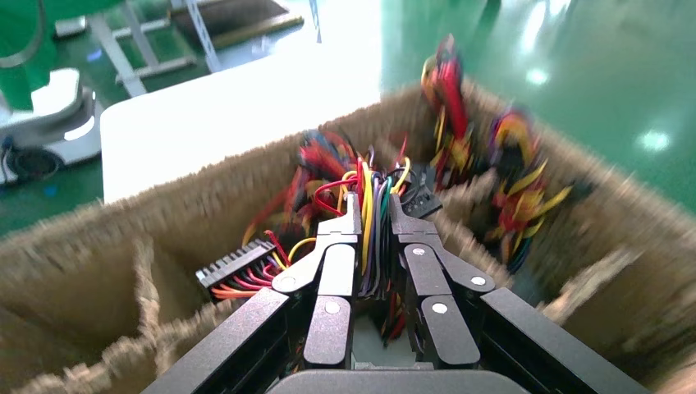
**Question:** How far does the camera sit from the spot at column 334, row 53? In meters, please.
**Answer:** 0.921 meters

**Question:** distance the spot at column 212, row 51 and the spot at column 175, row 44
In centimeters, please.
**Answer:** 149.9 centimeters

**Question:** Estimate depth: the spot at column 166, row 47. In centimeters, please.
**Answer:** 264.5 centimeters

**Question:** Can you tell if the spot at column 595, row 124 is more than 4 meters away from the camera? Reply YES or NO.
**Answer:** NO

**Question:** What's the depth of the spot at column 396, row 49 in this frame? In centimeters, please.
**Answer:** 221.6 centimeters

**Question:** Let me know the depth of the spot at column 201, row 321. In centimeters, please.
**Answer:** 20.1 centimeters

